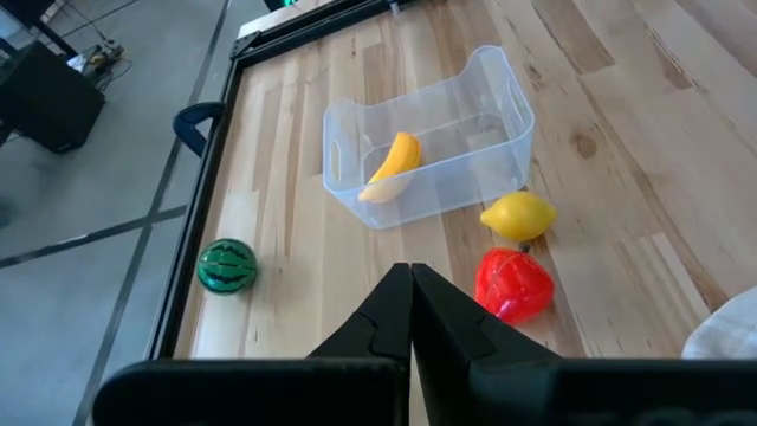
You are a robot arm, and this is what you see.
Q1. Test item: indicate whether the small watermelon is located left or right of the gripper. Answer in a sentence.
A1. With the gripper as reference, the small watermelon sits to the left.

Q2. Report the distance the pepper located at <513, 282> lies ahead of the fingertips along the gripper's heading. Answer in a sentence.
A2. The approach depth from the fingertips to the pepper located at <513, 282> is about 16.2cm.

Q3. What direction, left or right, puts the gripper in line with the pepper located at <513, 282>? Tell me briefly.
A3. The pepper located at <513, 282> lies to the gripper's right.

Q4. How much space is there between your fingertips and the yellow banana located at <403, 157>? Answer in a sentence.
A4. The straight-line distance between the gripper tips and the yellow banana located at <403, 157> is 31.1cm.

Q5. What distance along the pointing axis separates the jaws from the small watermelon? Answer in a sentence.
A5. The gripper's remaining advance to be level with the small watermelon is 26.2cm.

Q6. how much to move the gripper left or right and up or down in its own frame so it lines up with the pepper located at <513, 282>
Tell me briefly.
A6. Move the gripper 9.1cm to the right and 9.1cm down.

